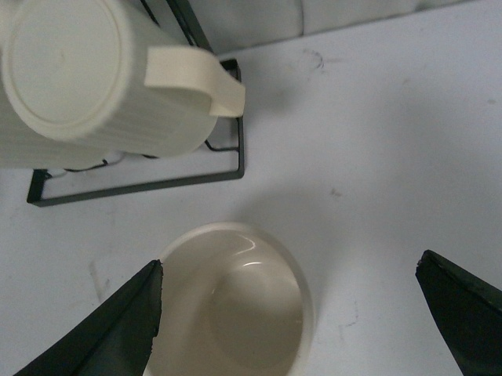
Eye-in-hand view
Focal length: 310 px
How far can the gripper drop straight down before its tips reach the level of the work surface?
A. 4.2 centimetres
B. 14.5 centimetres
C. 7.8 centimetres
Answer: B. 14.5 centimetres
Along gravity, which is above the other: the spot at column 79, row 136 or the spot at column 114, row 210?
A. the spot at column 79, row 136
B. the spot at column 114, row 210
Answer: A. the spot at column 79, row 136
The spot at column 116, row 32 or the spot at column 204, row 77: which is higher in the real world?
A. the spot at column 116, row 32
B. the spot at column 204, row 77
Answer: A. the spot at column 116, row 32
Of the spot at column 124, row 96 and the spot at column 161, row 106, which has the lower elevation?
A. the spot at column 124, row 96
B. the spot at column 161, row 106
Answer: B. the spot at column 161, row 106
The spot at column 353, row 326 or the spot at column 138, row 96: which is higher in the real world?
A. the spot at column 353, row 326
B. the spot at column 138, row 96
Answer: B. the spot at column 138, row 96
